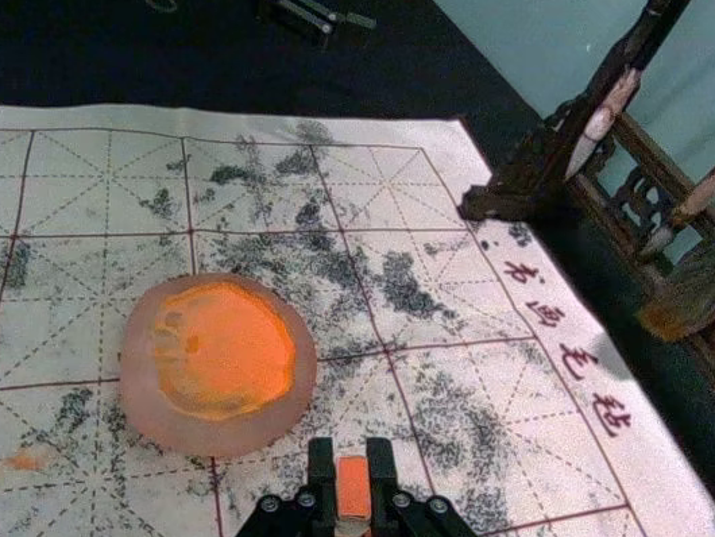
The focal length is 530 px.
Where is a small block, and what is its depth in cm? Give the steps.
Position in the image: (354, 487)
Edge pixels: (353, 456), (353, 518)
Size in the image = 518 − 456 = 62 px
Physical size ≈ 1.7 cm
Distance from the camera = focal length × physical size ÷ size in the image = 530 × 1.7 ÷ 62 = 14.5 cm
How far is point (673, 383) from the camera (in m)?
0.32
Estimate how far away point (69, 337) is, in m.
0.27
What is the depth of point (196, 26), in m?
0.52
